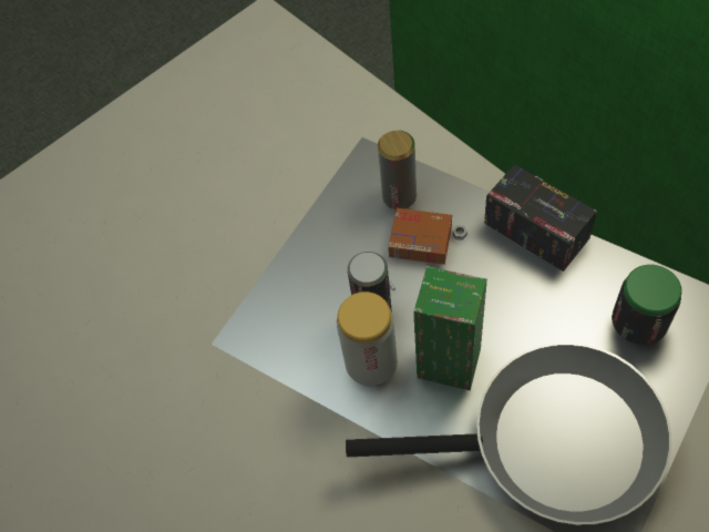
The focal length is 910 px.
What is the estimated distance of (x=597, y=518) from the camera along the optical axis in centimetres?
109.7

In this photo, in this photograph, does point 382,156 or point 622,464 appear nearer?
point 622,464

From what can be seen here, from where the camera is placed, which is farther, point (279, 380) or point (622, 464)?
point (279, 380)

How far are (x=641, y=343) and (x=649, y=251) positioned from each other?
623mm

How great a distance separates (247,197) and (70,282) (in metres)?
0.296

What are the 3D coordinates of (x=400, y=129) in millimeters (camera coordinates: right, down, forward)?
(74, -220, 1468)

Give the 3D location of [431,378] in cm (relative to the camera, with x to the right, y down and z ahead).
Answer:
(10.4, 15.2, 123.2)

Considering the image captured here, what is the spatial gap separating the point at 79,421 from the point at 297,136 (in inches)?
21.94

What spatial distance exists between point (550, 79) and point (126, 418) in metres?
0.981

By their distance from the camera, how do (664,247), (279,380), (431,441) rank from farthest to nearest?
(664,247) > (279,380) > (431,441)

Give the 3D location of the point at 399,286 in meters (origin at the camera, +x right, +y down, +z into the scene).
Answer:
(0.065, 0.030, 1.321)

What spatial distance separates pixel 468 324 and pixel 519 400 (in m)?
0.206

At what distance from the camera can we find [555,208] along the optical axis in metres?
1.279

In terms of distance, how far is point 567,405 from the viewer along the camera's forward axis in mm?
1205

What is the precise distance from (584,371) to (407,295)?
0.882 feet

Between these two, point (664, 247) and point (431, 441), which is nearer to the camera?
point (431, 441)

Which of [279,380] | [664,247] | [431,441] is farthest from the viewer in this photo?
[664,247]

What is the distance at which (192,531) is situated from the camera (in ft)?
3.821

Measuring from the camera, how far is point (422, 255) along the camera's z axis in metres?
1.323

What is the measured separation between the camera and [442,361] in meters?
1.175

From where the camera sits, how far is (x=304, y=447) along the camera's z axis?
1.210 m

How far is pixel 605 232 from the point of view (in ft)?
6.195

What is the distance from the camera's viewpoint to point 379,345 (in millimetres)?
1140
